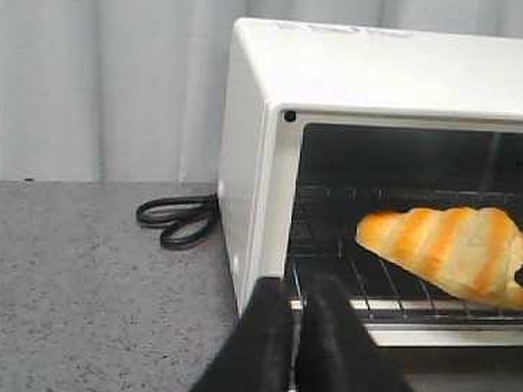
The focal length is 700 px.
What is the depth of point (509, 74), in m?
0.545
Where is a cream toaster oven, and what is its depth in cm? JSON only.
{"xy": [351, 121], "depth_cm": 44.2}
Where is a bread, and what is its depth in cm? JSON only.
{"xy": [468, 252], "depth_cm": 46.2}
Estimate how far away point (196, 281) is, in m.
0.579
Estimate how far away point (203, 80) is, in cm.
69.8
